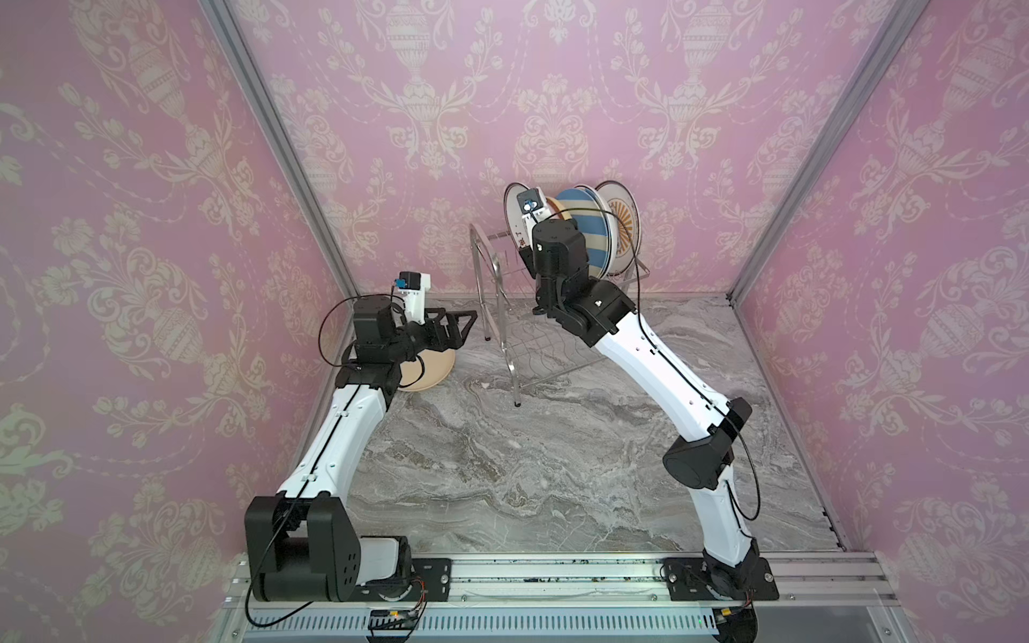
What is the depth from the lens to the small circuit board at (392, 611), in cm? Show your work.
Opposite edges: (371, 611), (414, 611)
Actual span ≈ 7.9 cm
Apparent span = 414 - 371 = 43 px
Focal length ≈ 400 px
Distance from the camera = focal length × actual span / apparent span = 400 × 7.9 / 43 = 73.5 cm
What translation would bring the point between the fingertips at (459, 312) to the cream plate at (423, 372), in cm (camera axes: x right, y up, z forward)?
-5.6, -11.4, -6.6
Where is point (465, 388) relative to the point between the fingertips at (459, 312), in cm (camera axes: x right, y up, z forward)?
-2.0, -18.5, 23.4
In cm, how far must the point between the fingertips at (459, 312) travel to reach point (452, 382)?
29.9
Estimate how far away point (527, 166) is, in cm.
94.7
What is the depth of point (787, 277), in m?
1.04
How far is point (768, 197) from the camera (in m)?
1.01
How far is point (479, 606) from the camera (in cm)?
73.1
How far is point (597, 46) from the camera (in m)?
0.76
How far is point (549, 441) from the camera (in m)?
0.94
